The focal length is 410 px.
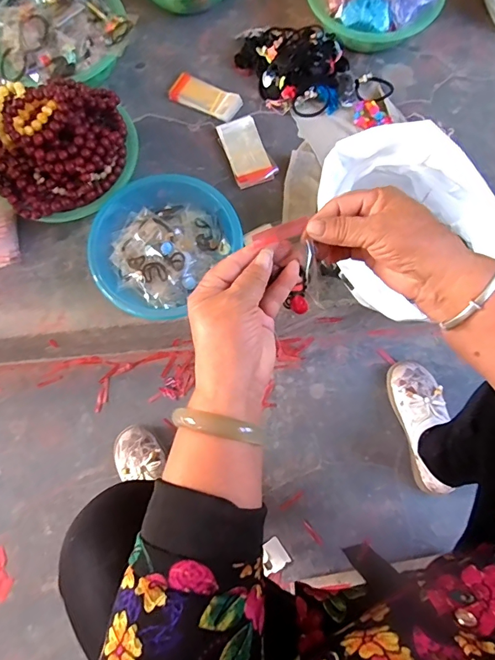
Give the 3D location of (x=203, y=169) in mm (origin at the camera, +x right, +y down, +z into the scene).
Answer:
(-79, -283, 728)

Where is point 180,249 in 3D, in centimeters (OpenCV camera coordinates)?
(-10.2, -12.3, 62.7)

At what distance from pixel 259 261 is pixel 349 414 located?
0.565 m

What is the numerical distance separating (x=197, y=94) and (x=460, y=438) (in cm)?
70.3

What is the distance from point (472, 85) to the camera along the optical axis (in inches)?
29.19

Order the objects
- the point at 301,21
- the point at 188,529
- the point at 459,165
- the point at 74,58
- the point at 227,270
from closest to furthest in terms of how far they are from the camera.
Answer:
the point at 188,529
the point at 227,270
the point at 459,165
the point at 74,58
the point at 301,21

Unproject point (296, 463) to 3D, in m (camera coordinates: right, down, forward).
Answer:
(0.094, 0.254, 0.781)

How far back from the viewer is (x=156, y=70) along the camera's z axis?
76.7 centimetres

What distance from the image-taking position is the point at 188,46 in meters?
0.783

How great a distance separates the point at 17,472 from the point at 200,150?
69.8cm

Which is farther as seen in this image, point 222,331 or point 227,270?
point 227,270

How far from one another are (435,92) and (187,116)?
457 mm

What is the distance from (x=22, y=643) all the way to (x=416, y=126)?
1.067m

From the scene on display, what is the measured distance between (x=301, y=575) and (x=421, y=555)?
216 millimetres

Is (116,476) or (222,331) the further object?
(116,476)

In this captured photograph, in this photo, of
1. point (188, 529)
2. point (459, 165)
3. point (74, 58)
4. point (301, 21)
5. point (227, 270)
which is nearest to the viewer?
point (188, 529)

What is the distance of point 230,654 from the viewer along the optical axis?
0.814 ft

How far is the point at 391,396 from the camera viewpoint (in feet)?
2.615

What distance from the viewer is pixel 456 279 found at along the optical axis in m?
0.296

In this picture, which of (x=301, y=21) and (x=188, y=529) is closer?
(x=188, y=529)

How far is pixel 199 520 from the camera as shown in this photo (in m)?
0.262

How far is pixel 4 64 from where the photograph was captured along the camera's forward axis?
702 mm

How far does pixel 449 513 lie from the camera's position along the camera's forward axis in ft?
2.425
